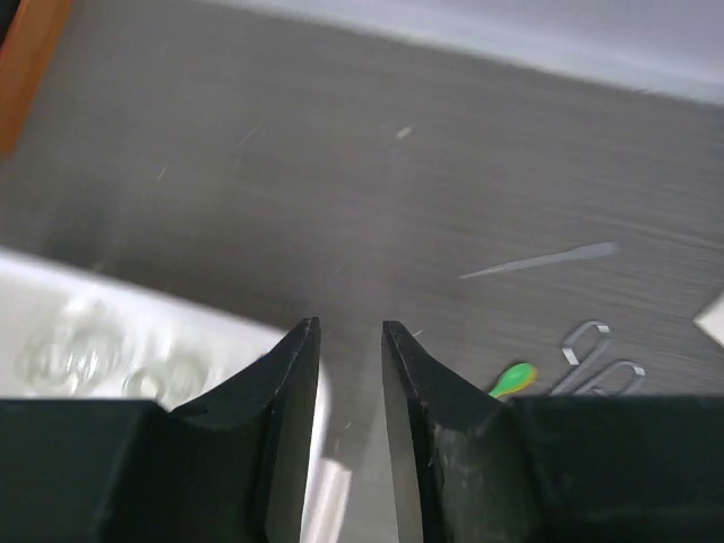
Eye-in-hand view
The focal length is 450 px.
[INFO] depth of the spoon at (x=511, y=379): 0.426 meters.
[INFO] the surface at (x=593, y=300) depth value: 0.441 meters.
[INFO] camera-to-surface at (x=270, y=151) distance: 0.474 meters.
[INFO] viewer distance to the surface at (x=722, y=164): 0.455 meters.
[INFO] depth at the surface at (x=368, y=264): 0.454 meters.
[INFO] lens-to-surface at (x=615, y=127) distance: 0.465 meters.
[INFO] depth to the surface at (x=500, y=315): 0.442 meters.
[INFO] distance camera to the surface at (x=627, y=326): 0.436 meters.
